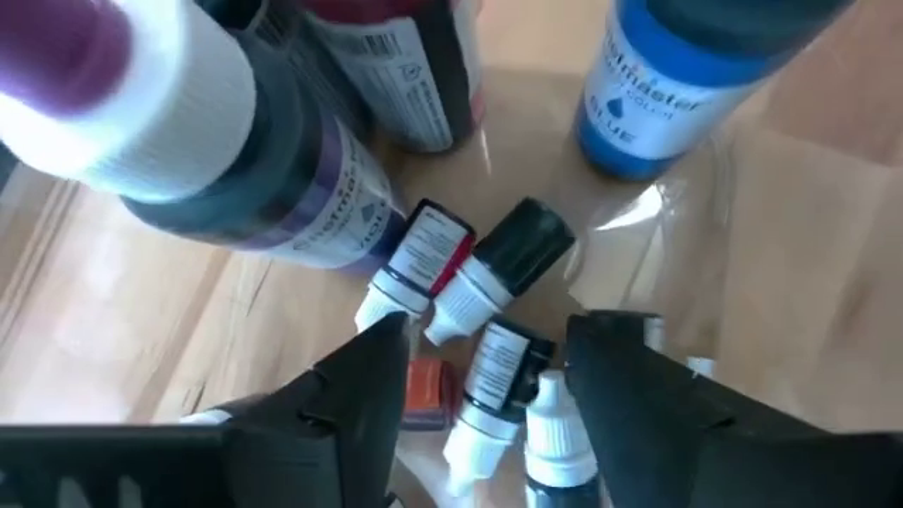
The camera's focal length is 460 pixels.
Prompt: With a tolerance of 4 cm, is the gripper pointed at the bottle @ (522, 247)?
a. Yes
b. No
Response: a

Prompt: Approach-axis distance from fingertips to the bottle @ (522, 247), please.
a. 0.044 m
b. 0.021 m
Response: b

